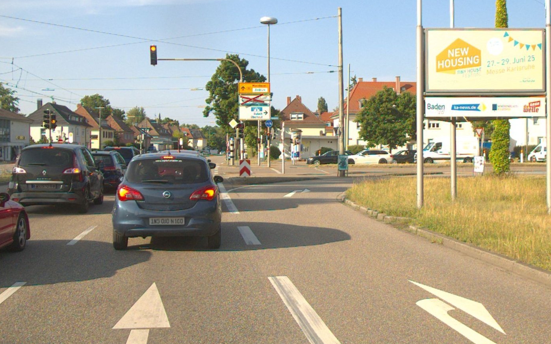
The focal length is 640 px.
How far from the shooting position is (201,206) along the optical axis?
32.5 ft

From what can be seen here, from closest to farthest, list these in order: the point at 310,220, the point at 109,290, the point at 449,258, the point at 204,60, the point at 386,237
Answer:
the point at 109,290
the point at 449,258
the point at 386,237
the point at 310,220
the point at 204,60

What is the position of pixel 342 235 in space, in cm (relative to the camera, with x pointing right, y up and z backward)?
(128, -115, -1228)

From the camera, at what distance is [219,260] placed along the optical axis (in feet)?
30.2

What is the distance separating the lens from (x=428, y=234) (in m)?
12.2

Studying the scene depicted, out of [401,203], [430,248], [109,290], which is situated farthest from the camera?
[401,203]

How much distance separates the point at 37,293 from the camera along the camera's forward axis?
22.9ft

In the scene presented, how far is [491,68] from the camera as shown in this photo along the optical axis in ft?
51.2

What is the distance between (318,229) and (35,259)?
225 inches

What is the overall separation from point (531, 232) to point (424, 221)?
2.13 m

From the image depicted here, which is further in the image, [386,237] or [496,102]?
[496,102]

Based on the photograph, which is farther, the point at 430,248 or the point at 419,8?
the point at 419,8

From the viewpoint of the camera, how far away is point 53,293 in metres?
7.10

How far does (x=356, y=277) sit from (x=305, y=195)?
15462 millimetres

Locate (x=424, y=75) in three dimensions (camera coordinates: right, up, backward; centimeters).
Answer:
(375, 231, -1595)

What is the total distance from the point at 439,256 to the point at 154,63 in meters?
32.0

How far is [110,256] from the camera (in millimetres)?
9521

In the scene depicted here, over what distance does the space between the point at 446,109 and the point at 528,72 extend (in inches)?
88.0

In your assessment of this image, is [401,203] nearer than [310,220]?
No

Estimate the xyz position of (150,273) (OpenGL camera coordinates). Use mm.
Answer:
(-1579, -1224, -8262)

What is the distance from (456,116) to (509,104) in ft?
4.54

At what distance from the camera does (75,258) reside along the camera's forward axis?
9.37 metres

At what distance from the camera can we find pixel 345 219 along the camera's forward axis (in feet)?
49.4
